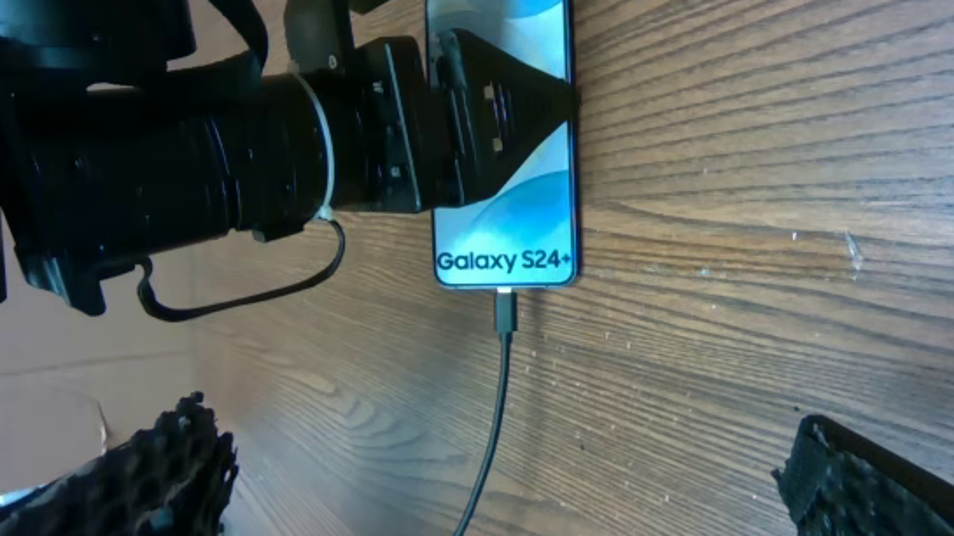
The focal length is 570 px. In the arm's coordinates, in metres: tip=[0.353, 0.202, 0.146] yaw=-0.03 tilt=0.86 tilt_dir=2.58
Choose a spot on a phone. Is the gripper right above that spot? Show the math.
Phone: at (506, 239)
Spot straight below the gripper: (825, 324)
Offset right in the picture ≈ -0.141 m
Offset up in the picture ≈ 0.027 m
Picture right, in the arm's axes = (cos(yaw), sin(yaw)) = (cos(-0.03), sin(-0.03)) = (1.000, -0.030)
Picture up, in the arm's axes = (-sin(yaw), cos(yaw)) = (0.030, 1.000)
Move = offset right * picture right + offset up * picture up = -0.141 * (1.000, -0.030) + 0.027 * (0.030, 1.000) = (-0.140, 0.031) m
New position = tip + move = (0.353, 0.202) + (-0.140, 0.031) = (0.213, 0.233) m
Distance to move = sqrt((-0.140)^2 + 0.031^2) = 0.143 m
Lined up (within 0.02 m)? 0.143 >= 0.02, so no
